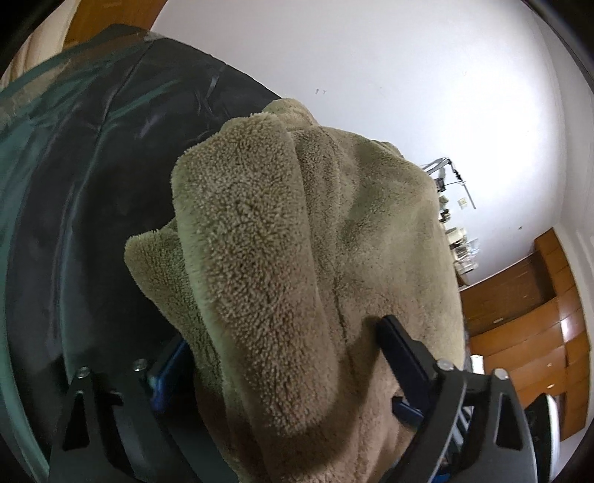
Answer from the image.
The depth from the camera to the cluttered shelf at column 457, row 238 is 210 centimeters.
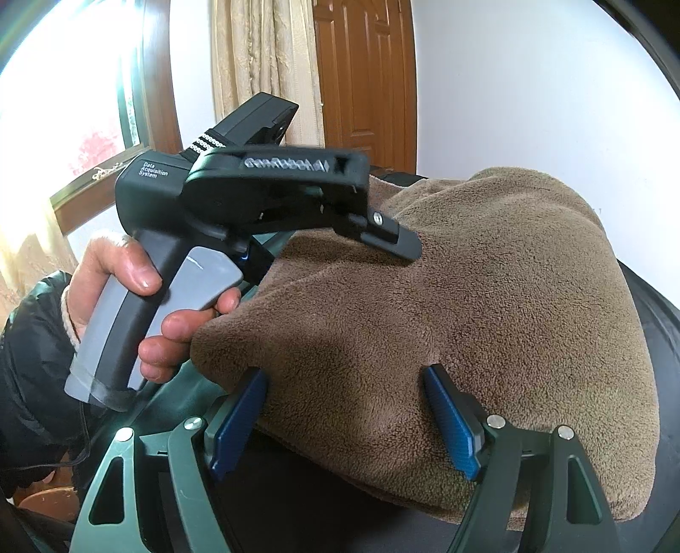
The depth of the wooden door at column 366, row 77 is 114 centimeters.
